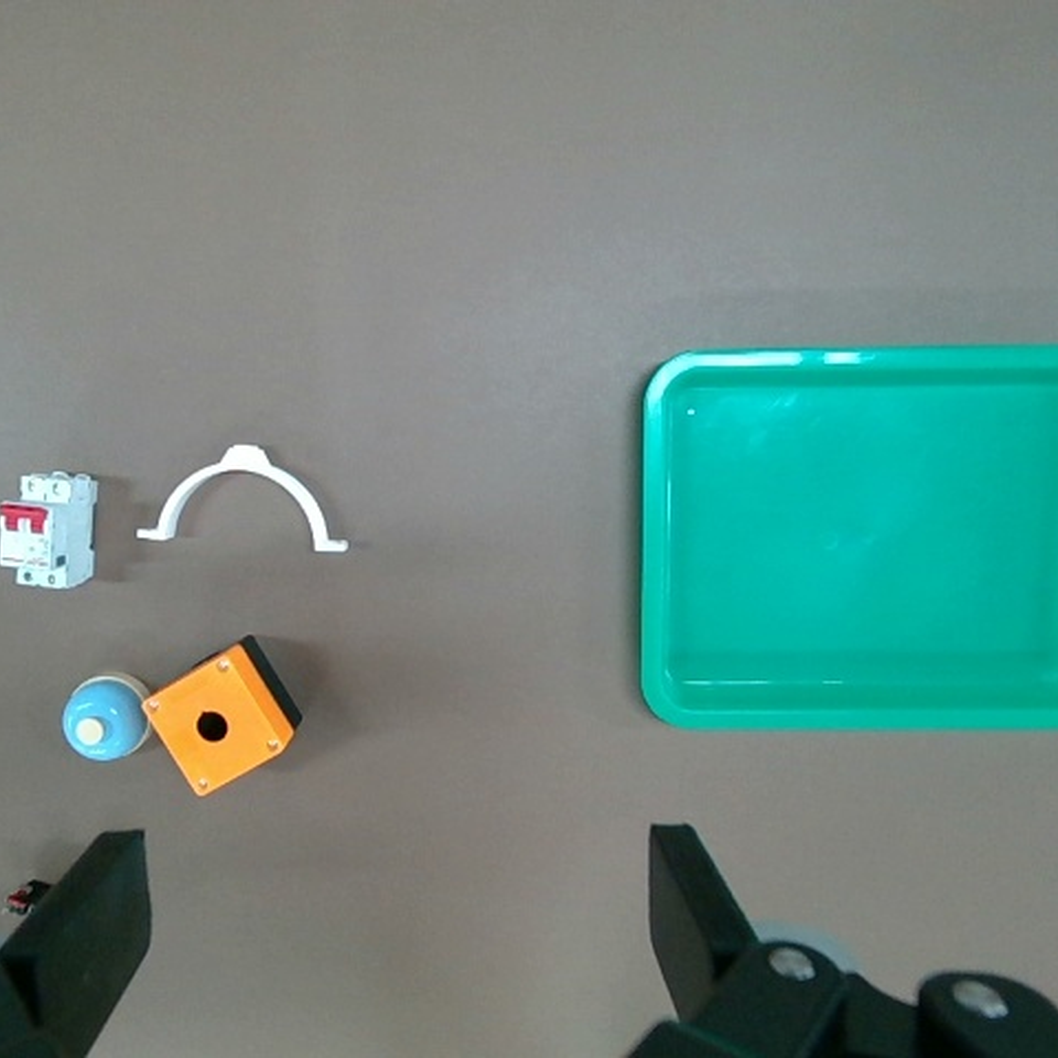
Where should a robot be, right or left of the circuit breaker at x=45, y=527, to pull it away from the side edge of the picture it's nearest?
right

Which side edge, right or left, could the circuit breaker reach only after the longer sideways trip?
right

